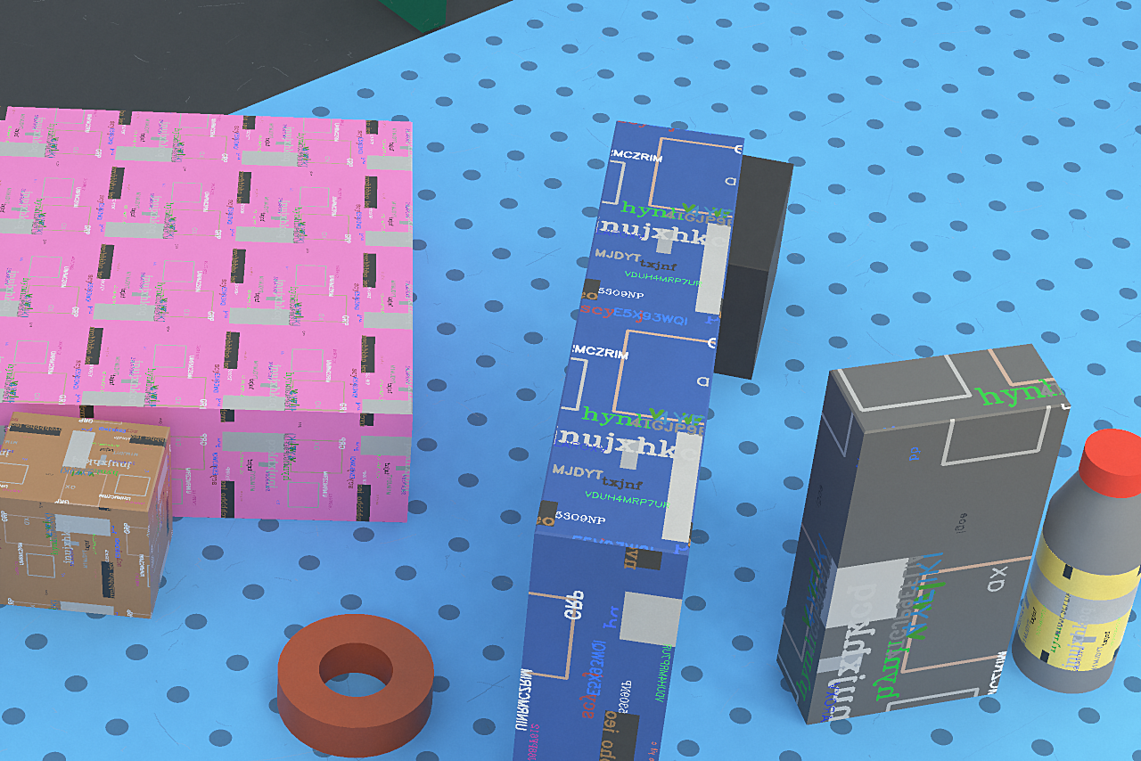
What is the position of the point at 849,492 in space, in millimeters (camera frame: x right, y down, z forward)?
(114, 46, 1112)

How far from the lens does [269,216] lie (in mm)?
1336

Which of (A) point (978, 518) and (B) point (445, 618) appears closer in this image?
(A) point (978, 518)

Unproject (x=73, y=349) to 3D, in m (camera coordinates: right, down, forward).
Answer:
(-0.227, -0.014, 1.248)

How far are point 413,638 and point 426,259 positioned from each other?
0.964ft

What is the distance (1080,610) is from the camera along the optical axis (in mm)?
1194

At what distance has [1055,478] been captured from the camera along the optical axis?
1.338m

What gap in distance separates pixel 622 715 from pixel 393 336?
0.290m

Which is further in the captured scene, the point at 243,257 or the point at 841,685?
the point at 243,257

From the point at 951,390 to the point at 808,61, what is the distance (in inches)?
20.69

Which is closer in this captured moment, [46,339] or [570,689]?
[570,689]

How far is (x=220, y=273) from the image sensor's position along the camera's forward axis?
129.9cm

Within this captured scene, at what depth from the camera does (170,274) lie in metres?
1.296

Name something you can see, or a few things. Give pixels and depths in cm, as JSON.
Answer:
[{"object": "bottle", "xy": [1084, 570], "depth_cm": 118.0}]

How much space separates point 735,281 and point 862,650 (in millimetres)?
235

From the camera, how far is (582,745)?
1.060 metres

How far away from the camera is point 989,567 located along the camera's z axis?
1.164 m

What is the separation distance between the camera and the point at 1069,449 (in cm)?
135.5
